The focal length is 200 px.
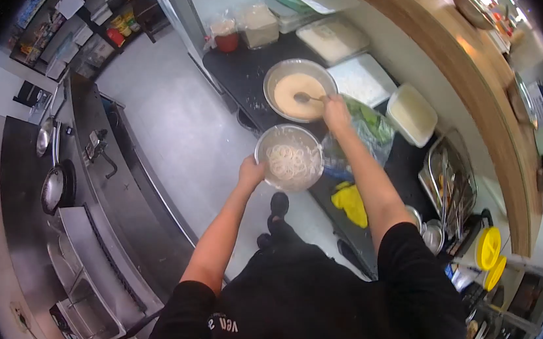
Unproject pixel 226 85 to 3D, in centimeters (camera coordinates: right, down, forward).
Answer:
(-16.7, -31.6, 69.6)

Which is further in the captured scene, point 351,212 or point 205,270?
point 351,212

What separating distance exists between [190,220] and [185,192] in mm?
214

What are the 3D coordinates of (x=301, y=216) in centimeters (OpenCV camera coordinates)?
(23.3, 35.6, 150.9)

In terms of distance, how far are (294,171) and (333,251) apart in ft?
2.975

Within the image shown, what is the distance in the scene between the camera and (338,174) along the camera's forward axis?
23.75 inches

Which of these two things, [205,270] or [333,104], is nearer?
[205,270]

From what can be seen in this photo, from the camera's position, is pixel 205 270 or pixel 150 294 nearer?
pixel 205 270

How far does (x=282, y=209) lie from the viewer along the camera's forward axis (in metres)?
1.290

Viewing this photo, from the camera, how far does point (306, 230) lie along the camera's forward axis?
4.791 ft

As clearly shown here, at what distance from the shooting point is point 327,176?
614 mm

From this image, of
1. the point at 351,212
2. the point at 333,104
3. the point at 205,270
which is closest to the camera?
the point at 205,270

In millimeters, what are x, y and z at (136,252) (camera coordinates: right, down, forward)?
(-533, 314, 611)

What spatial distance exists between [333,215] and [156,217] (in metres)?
0.915

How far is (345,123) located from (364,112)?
21.3cm

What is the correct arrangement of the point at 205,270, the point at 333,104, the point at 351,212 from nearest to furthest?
the point at 205,270
the point at 333,104
the point at 351,212

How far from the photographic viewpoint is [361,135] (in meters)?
0.622

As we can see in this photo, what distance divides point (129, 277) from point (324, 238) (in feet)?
4.051

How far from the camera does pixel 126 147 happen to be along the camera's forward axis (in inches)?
46.31

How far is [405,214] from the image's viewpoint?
11.95 inches

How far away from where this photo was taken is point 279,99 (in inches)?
25.14

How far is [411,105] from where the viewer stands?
607mm

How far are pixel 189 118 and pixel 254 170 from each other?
3.934ft
